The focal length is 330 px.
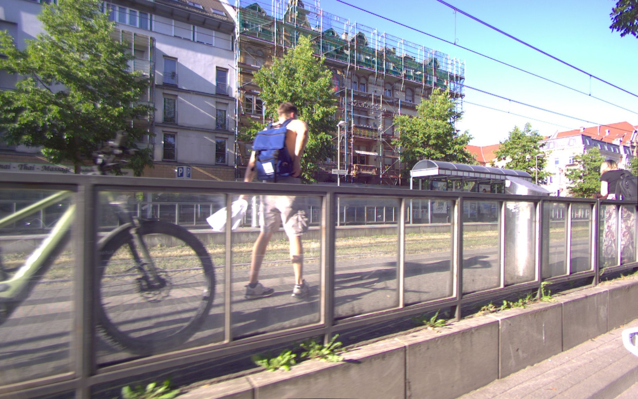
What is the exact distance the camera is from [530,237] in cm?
305

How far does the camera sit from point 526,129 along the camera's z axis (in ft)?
133

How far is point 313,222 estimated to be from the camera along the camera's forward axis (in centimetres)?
195

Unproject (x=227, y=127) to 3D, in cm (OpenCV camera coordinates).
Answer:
(-775, -591, 2706)

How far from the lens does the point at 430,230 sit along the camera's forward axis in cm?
1400

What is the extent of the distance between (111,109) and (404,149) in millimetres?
25891

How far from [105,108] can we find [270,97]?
17646 mm

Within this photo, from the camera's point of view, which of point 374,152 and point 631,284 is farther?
point 374,152

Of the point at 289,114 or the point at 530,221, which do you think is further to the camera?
the point at 530,221

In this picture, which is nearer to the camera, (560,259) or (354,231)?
(560,259)

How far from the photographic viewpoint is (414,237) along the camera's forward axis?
37.2 ft

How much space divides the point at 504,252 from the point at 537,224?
53 cm

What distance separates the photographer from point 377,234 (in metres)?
12.1

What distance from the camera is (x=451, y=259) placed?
4777mm

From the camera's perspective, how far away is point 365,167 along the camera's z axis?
1298 inches

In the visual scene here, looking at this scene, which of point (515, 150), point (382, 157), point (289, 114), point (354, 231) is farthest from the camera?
point (515, 150)

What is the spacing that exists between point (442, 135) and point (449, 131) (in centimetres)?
264

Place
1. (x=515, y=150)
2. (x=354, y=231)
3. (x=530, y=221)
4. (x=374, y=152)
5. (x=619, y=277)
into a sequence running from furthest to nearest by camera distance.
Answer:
(x=515, y=150) → (x=374, y=152) → (x=354, y=231) → (x=619, y=277) → (x=530, y=221)

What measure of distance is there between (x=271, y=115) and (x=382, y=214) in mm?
14133

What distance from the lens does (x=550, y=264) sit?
3.40 m

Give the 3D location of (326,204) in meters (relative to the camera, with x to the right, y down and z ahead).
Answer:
(0.03, 0.01, 1.91)

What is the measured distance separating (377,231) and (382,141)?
23681 mm

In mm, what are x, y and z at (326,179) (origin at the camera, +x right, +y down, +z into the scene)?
(29, -132, 1968)
